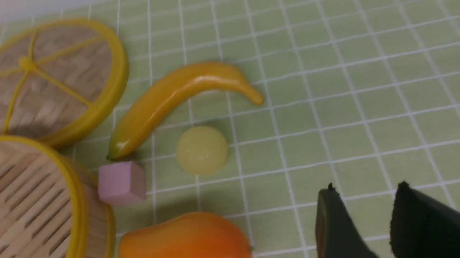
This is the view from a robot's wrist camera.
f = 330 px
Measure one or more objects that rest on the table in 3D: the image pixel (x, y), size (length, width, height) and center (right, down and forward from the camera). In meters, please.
pink cube: [120, 184], [0.038, 0.037, 0.036], [-0.109, 0.060, 0.341] m
yellow banana: [137, 124], [0.178, 0.069, 0.035], [-0.058, -0.025, 0.378] m

